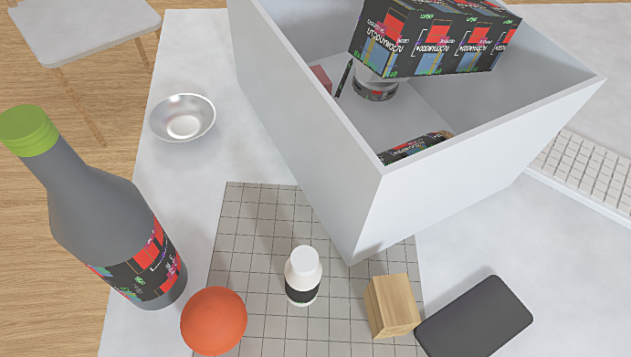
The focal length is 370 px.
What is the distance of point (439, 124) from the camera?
25.84 inches

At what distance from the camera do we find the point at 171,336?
44.2 centimetres

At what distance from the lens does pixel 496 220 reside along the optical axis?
1.837 feet

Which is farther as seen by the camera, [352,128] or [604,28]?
[604,28]

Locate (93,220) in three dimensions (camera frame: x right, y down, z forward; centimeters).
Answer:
(-17.6, 3.3, 29.1)

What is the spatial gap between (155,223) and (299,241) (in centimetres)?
20.9

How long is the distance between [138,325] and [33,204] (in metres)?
1.32

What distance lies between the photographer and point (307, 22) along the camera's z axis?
65.1 centimetres

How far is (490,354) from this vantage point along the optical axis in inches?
17.58

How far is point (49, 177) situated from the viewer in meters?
0.25

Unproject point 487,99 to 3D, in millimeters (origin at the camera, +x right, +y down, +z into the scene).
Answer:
(257, -118, 561)

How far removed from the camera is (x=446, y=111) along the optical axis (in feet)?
2.13

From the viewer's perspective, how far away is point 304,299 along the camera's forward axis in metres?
0.45

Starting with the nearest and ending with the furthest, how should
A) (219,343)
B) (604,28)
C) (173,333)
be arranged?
(219,343) → (173,333) → (604,28)

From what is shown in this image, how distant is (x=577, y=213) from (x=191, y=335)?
57.4 cm

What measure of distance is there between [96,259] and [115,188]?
0.07 m
